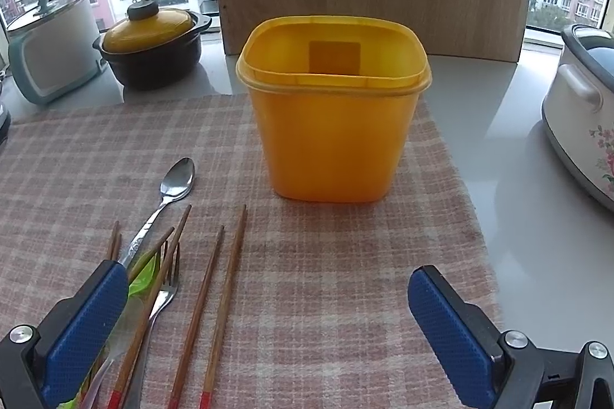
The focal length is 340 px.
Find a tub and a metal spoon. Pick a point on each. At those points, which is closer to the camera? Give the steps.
Tub: at (333, 106), depth ≈ 22.9 cm
Metal spoon: at (168, 200), depth ≈ 33.9 cm
Compare the depths: 22.9 < 33.9
Closer: tub
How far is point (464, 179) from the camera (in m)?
0.32
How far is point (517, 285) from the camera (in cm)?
23.2
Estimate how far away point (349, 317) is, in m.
0.24
